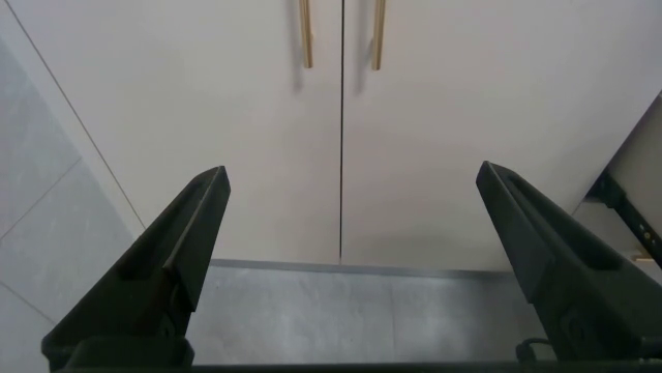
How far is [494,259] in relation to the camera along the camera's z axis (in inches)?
24.72

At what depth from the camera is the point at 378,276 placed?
768 mm

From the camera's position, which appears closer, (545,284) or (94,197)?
(545,284)

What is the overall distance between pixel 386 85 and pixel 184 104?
9.72 inches

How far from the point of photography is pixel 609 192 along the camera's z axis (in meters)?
0.479

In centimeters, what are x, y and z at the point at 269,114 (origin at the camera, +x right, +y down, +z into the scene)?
(-7.2, -9.1, 42.1)

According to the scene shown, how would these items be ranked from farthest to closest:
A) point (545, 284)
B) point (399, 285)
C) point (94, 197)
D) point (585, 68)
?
point (399, 285) → point (94, 197) → point (585, 68) → point (545, 284)

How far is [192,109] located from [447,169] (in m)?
0.347

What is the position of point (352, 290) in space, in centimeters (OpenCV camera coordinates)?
(5.6, 23.0, 75.0)

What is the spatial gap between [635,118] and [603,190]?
132 millimetres

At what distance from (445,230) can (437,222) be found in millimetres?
29

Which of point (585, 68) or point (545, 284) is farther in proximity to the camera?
point (585, 68)

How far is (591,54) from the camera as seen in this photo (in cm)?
34.4

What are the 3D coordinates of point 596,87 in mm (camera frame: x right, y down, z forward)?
(300, -111, 368)

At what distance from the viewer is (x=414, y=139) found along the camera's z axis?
1.427ft

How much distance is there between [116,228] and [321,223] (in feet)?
1.181

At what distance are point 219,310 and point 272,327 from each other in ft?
0.412

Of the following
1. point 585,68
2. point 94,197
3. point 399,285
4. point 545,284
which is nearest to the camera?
point 545,284

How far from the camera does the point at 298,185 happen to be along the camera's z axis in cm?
51.1

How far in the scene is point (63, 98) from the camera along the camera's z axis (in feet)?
1.396

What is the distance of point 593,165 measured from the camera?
44.6 cm

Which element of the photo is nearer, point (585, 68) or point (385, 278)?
point (585, 68)

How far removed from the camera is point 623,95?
37.4cm
